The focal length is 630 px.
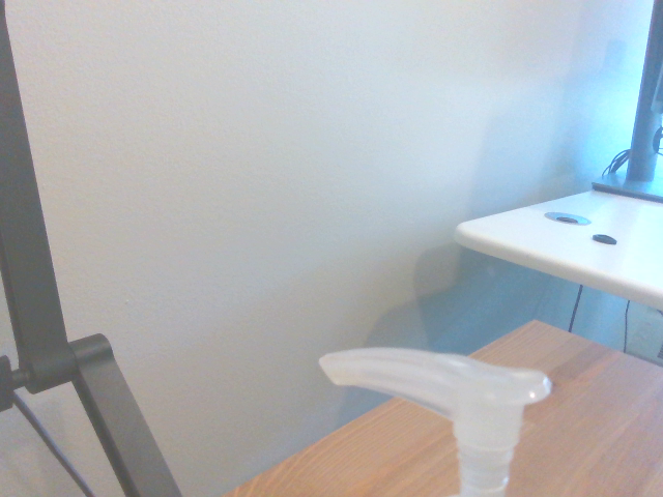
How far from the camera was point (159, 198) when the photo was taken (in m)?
0.611

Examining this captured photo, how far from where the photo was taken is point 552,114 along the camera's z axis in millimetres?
1151

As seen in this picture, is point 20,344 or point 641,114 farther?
point 641,114

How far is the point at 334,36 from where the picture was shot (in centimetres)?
70.7

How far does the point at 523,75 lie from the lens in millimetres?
1034

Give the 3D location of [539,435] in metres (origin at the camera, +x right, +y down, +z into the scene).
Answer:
(0.145, 0.124, 0.434)

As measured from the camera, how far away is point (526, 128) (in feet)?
3.599

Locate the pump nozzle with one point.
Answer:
(445, 381)

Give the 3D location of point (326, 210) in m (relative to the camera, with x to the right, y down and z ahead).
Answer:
(-0.002, -0.057, 0.791)

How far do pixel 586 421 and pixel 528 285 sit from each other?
891 mm

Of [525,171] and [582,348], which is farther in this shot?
[525,171]

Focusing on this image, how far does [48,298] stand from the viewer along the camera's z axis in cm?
38.8

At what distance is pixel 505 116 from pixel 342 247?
399mm

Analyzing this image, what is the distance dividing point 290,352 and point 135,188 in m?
0.333

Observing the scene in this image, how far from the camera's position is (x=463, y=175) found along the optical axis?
999 millimetres

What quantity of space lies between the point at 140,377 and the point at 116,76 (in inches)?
12.14

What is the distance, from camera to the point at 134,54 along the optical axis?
54.7cm

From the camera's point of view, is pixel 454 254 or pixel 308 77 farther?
pixel 454 254
